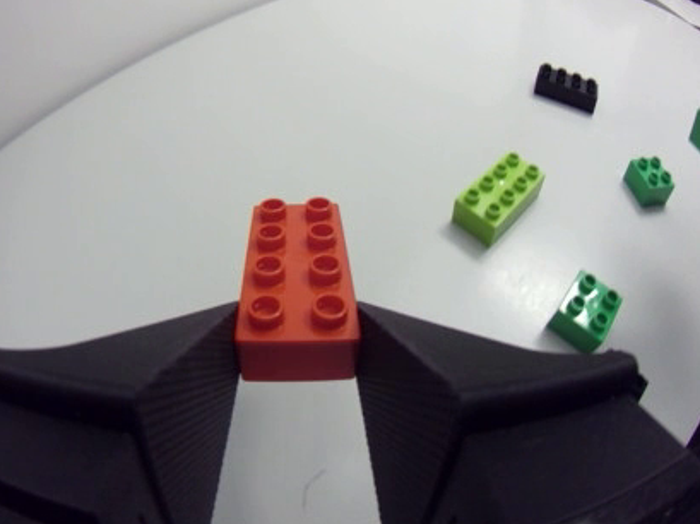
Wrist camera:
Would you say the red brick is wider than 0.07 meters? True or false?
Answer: false
